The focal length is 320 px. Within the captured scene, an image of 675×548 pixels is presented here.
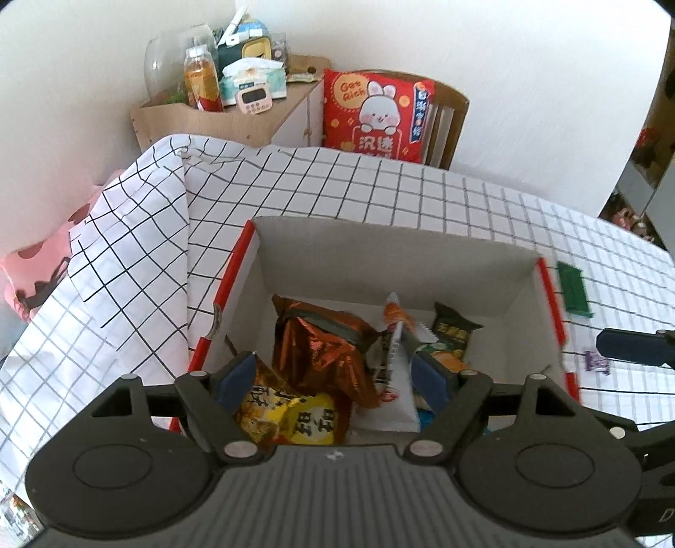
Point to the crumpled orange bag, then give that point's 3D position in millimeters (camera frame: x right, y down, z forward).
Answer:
[321,346], at (-9, 45, 214)

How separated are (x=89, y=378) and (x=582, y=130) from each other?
1.50 m

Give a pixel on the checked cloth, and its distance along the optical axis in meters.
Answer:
(127, 236), 0.370 meters

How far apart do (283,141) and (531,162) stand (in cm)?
96.4

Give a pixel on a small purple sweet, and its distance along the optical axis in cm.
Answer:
(597, 361), 28.3 cm

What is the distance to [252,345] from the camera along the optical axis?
293 millimetres

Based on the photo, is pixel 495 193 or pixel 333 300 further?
pixel 495 193

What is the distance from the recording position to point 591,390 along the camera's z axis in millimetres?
266

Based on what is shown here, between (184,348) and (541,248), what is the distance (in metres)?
0.50

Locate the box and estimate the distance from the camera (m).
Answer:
(392,244), 0.274 m

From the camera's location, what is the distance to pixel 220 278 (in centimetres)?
36.1

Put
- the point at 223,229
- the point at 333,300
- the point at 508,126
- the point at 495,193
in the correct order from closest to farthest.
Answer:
1. the point at 333,300
2. the point at 223,229
3. the point at 495,193
4. the point at 508,126

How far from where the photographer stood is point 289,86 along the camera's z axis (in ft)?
2.41

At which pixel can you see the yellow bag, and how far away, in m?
(304, 422), 0.218 m

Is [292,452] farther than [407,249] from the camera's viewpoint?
No

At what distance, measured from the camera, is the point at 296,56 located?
0.88 m

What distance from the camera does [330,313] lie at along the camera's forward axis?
9.36 inches

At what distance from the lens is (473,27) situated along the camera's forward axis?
68.7 centimetres

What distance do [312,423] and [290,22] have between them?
114.4 centimetres

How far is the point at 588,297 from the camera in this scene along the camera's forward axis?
35.2 centimetres

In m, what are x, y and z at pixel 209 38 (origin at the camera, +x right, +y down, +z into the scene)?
(-0.294, -0.571, 0.538)

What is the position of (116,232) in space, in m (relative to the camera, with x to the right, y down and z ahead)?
(-0.310, -0.069, 0.368)
